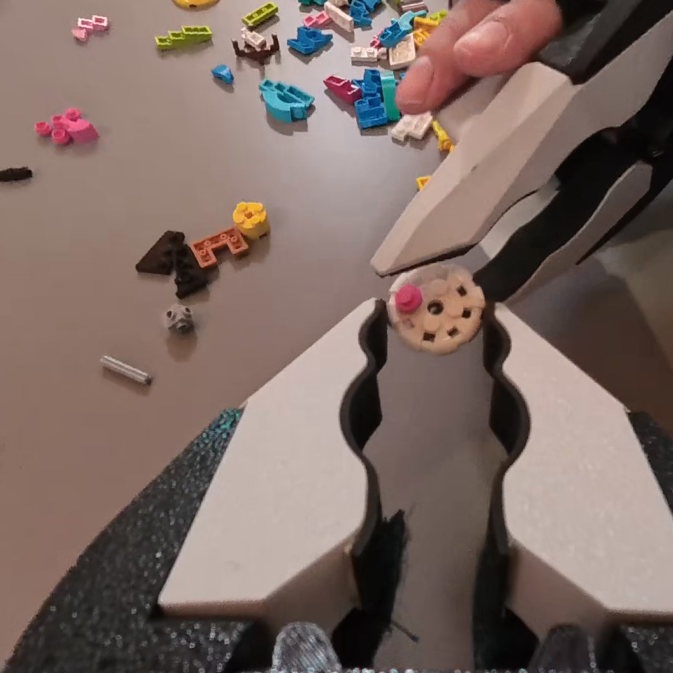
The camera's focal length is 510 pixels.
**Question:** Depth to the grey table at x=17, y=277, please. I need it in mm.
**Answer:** Looks like 277 mm.

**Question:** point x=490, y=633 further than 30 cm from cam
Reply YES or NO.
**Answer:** NO

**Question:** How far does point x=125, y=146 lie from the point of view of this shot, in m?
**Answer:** About 0.313 m.

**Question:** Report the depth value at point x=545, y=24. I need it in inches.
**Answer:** Depth: 5.0 in.

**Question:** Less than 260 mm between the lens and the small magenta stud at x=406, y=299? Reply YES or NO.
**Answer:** YES

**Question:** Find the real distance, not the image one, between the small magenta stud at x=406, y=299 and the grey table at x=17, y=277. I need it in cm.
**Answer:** Around 21.4 cm, point to point.

